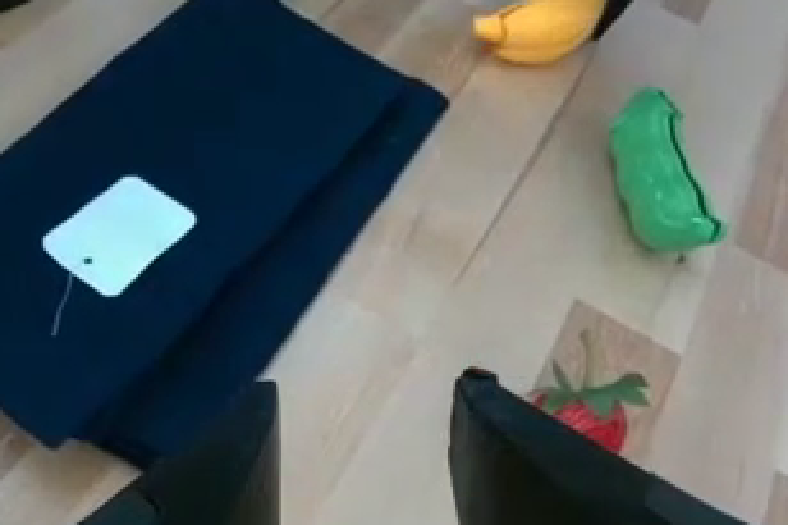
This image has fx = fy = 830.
1. Quick check: width of the green pepper located at (676, 224)?
Options: 3 centimetres | 6 centimetres | 12 centimetres
3 centimetres
2. Estimate the camera's range to the green pepper located at (676, 224).
Options: 33 centimetres | 52 centimetres
33 centimetres
